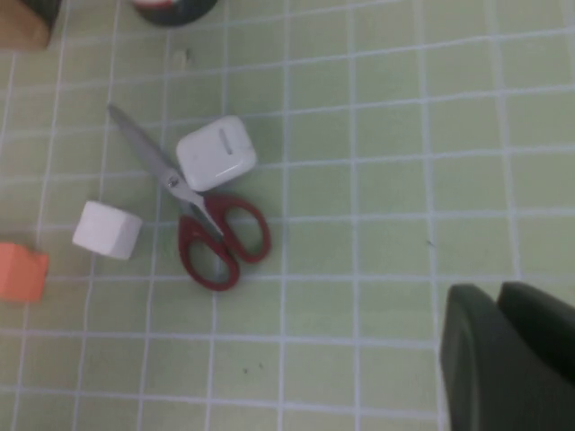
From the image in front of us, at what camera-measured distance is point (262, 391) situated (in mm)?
361

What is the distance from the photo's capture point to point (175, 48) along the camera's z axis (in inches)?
17.75

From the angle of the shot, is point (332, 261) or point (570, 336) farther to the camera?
point (332, 261)

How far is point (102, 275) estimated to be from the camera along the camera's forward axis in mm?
402

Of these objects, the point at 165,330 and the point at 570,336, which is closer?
the point at 570,336

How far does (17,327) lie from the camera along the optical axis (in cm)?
40.5

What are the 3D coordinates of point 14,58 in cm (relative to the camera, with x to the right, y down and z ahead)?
(-23.3, -14.3, 48.0)

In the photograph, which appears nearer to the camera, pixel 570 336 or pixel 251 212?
pixel 570 336

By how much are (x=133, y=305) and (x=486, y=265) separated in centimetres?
24.6

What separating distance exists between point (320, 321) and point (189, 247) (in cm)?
10.8

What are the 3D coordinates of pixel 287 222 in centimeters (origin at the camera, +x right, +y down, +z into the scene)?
(0.6, 0.1, 39.0)

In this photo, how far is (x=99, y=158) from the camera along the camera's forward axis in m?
0.433

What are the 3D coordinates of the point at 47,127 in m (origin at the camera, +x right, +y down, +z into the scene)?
(-0.193, -0.078, 0.452)

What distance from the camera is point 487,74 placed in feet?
1.277

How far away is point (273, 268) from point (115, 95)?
20.1 centimetres

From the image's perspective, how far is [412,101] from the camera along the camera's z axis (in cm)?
39.6

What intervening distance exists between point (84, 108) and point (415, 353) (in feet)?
1.057

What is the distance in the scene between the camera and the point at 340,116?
1.328 feet

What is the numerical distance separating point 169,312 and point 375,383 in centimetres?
15.1

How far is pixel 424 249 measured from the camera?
366 millimetres

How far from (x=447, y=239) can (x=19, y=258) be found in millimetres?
297
